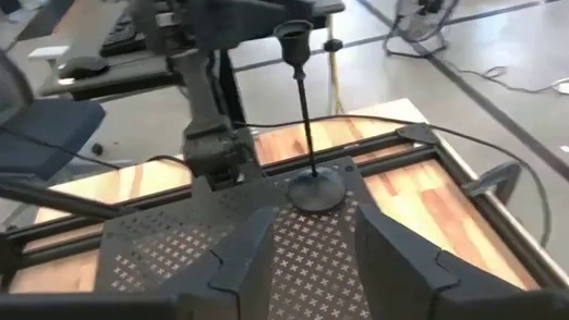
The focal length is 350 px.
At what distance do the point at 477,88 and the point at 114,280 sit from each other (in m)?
2.291

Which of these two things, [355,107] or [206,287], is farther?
[355,107]

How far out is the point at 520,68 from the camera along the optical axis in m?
2.214

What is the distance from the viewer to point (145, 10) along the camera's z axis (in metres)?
0.272

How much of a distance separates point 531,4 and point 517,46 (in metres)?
0.715

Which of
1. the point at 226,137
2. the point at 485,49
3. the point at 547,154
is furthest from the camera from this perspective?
the point at 485,49

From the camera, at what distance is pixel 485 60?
7.635ft

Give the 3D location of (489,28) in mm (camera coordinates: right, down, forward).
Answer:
(1543, -986, 2621)

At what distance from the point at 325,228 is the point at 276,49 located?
2.624 metres

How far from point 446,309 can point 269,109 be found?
7.292 feet

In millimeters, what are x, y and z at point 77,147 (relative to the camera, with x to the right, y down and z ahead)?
(-930, -57, 1577)

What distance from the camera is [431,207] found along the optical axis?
548 mm

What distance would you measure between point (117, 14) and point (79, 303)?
50.60 inches

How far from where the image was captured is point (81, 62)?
87.8 centimetres

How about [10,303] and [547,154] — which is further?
[547,154]

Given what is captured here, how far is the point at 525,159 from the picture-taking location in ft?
5.524

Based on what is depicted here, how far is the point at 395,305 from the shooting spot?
78mm

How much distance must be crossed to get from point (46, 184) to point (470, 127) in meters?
2.072

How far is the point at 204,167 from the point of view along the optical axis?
50.2cm

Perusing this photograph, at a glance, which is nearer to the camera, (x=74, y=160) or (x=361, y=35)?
(x=74, y=160)

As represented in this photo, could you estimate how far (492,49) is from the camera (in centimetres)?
241.2

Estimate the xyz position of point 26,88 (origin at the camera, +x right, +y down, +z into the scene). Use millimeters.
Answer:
(-1292, -358, 1748)

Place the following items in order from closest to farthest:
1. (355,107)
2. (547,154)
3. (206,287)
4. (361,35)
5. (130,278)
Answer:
1. (206,287)
2. (130,278)
3. (547,154)
4. (355,107)
5. (361,35)
